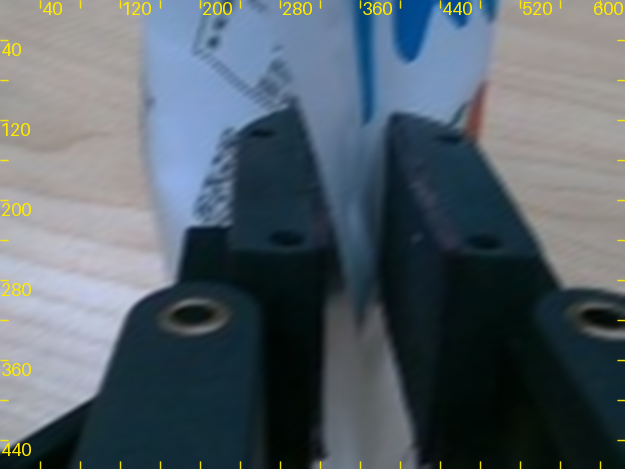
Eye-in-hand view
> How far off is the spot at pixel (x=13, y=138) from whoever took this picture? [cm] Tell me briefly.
About 22.9 cm from the camera.
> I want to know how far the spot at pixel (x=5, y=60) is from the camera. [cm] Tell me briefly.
About 25.3 cm from the camera.
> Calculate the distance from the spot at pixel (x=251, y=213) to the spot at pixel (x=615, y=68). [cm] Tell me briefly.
Looks like 20.5 cm.
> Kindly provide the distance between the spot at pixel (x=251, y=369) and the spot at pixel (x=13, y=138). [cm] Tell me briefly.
roughly 18.4 cm
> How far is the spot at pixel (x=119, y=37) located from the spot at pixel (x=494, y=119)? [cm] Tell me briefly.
Around 11.8 cm.
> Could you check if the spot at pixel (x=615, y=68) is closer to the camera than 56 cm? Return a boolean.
True
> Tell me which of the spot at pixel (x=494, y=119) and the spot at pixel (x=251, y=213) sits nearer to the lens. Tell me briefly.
That's the spot at pixel (x=251, y=213).
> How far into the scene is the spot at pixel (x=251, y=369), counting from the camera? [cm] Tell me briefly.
It's about 6.6 cm away.
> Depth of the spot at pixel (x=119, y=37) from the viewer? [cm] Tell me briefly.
That's 26.1 cm.
